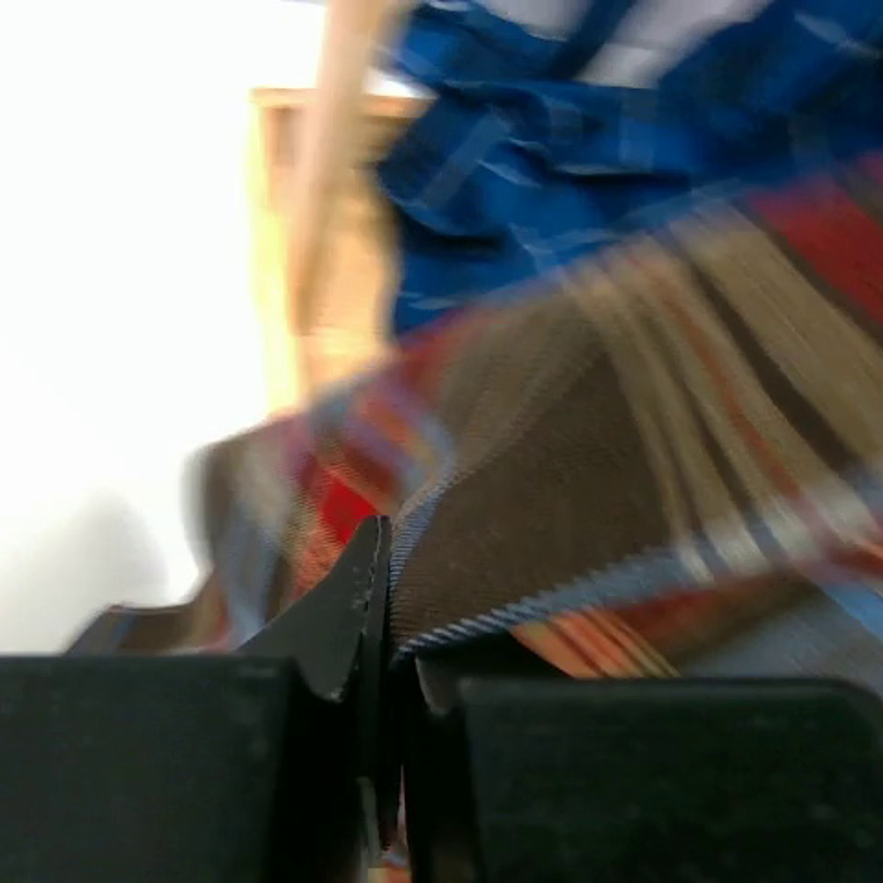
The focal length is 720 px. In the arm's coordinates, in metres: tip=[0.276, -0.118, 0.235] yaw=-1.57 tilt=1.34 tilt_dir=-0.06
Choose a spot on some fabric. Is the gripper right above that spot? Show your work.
Fabric: pixel (528, 166)
Spot straight below the gripper: (282, 682)
Gap right in the image ≈ 0.124 m
Gap up in the image ≈ 0.301 m
Image right, in the arm's axes = (cos(yaw), sin(yaw)) = (cos(-1.57), sin(-1.57)) = (0.001, -1.000)
Image up, in the arm's axes = (-sin(yaw), cos(yaw)) = (1.000, 0.001)
Move = gap right × image right + gap up × image up = 0.124 × (0.001, -1.000) + 0.301 × (1.000, 0.001) = (0.301, -0.124) m
Target = tip + move = (0.276, -0.118) + (0.301, -0.124) = (0.577, -0.242) m
Length of the move = √(0.301² + (-0.124)²) = 0.326 m
Lined up (within 0.02 m)? 0.326 ≥ 0.02, so no
